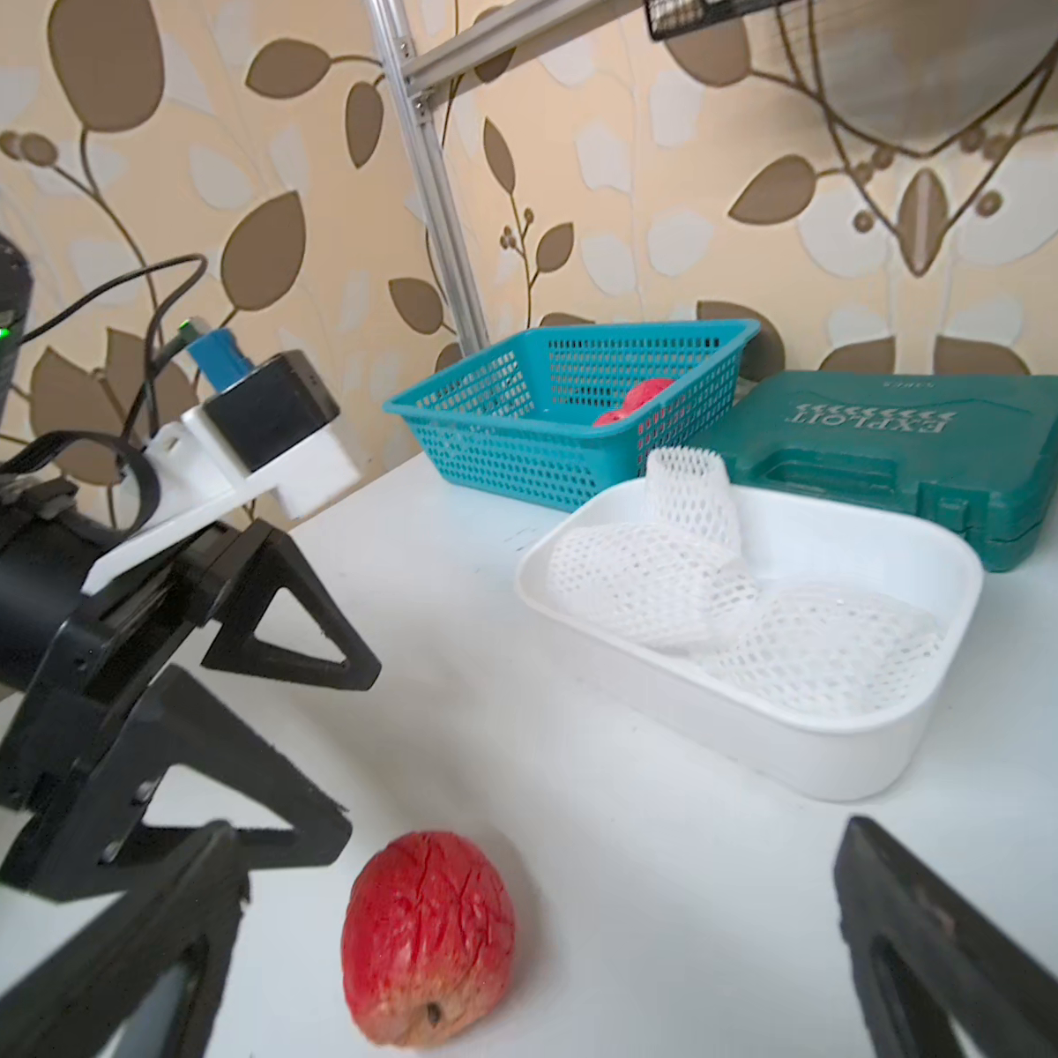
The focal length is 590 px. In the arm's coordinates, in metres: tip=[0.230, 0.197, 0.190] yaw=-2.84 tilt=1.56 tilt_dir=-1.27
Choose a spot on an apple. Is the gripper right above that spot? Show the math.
Apple: pixel (429, 941)
Where the gripper would land: below the image
Gap right in the image ≈ -0.073 m
Gap up in the image ≈ 0.067 m
Image right, in the arm's axes = (cos(yaw), sin(yaw)) = (cos(-2.84), sin(-2.84)) = (-0.955, -0.297)
Image up, in the arm's axes = (-sin(yaw), cos(yaw)) = (0.297, -0.955)
Move = gap right × image right + gap up × image up = -0.073 × (-0.955, -0.297) + 0.067 × (0.297, -0.955) = (0.090, -0.042) m
Goal = tip + move = (0.230, 0.197) + (0.090, -0.042) = (0.320, 0.155) m
Length of the move = √(0.090² + (-0.042)²) = 0.099 m
Lined up (within 0.02 m)? 0.099 ≥ 0.02, so no
